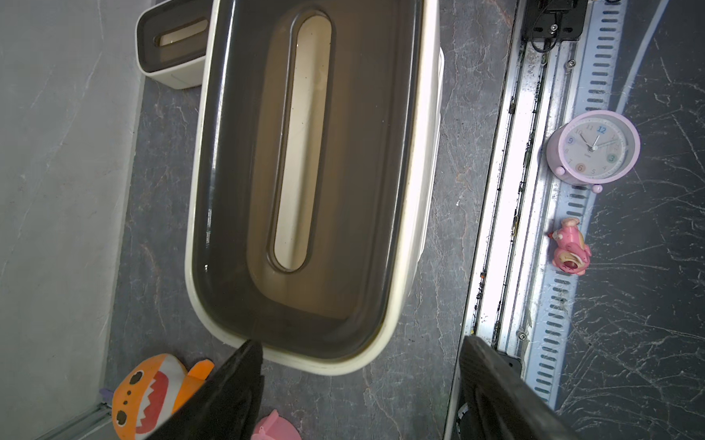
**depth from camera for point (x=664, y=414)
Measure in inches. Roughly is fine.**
Roughly 13 inches from the viewpoint.

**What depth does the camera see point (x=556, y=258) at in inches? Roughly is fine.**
Point (x=556, y=258) sits about 14 inches away.

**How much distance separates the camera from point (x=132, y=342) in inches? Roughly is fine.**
The depth is 24 inches.

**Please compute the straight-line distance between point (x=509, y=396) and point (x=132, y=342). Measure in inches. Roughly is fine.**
Approximately 30 inches.

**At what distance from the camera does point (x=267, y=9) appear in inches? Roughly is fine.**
It's about 6 inches away.

